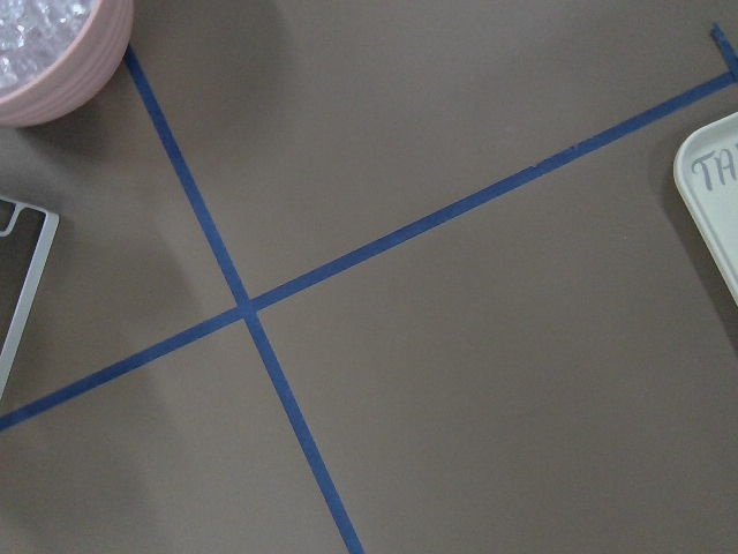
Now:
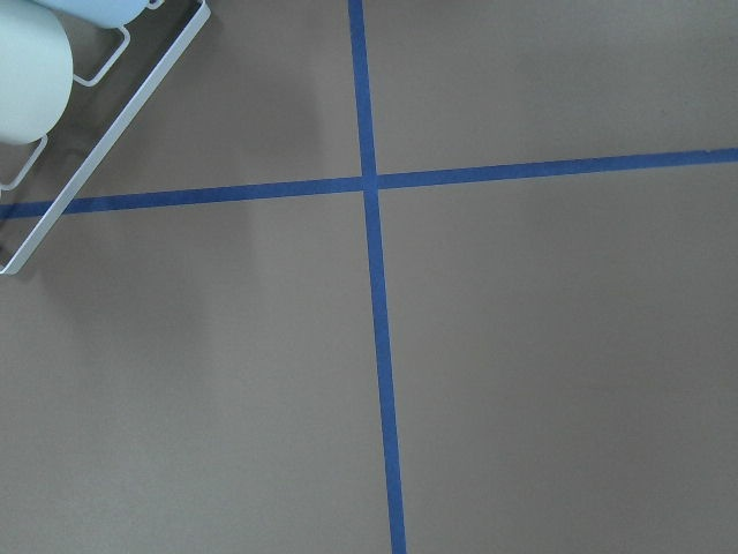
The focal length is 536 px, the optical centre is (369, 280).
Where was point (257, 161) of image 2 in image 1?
[142, 326]
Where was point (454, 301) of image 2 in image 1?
[358, 385]
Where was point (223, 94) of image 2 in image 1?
[93, 280]
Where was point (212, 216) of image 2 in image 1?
[119, 390]
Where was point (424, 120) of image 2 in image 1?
[274, 237]
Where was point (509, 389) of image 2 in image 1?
[436, 445]
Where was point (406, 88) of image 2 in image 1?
[249, 216]
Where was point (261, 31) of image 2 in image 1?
[107, 215]
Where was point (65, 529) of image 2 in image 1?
out of view
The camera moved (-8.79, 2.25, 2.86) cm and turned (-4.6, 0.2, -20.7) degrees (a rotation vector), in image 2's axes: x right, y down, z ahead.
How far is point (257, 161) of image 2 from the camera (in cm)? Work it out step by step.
In image 1: (142, 326)
Lens distortion: small
Corrected for the turn = (142, 326) rotated by (4.6, -0.2, 20.7) degrees = (145, 200)
Shift in x = 145 − 257 = -112 px
Pixels from centre = 145 − 369 = -224 px
Depth = (focal length × move right − pixels from centre × move ahead) / shift = (536 × (-8.79) − (-224) × 2.86) / (-112) = (-4711.44 − (-640.64)) / (-112) = -4070.8 / (-112) = 36.3 cm
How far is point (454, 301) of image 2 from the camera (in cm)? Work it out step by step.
In image 1: (358, 385)
Lens distortion: small
Corrected for the turn = (358, 385) rotated by (4.6, -0.2, 20.7) degrees = (328, 331)
Shift in x = 328 − 454 = -126 px
Pixels from centre = 328 − 369 = -41 px
Depth = (focal length × move right − pixels from centre × move ahead) / shift = (536 × (-8.79) − (-41) × 2.86) / (-126) = (-4711.44 − (-117.26)) / (-126) = -4594.18 / (-126) = 36.5 cm
